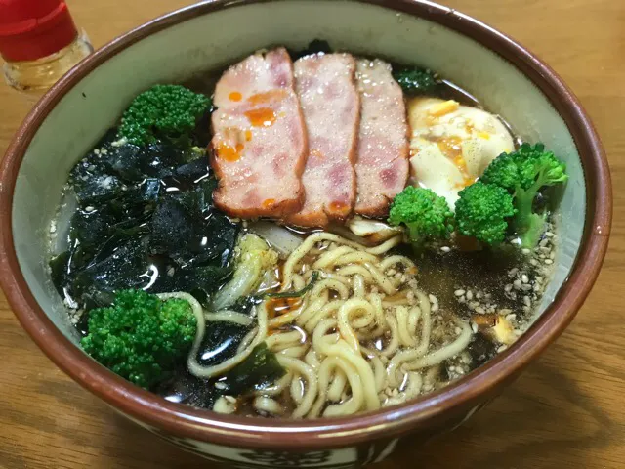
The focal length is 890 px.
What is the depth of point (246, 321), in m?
0.27
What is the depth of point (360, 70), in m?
0.33
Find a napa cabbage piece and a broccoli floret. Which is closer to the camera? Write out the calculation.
Napa cabbage piece: pixel (247, 271), depth ≈ 27.9 cm
Broccoli floret: pixel (141, 336), depth ≈ 25.3 cm
Depths: 25.3 < 27.9
Closer to the camera: broccoli floret
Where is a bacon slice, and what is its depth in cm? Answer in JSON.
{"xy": [327, 138], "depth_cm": 30.9}
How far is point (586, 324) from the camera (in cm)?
28.5
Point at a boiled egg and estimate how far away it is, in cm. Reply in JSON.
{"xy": [452, 145], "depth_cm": 30.1}
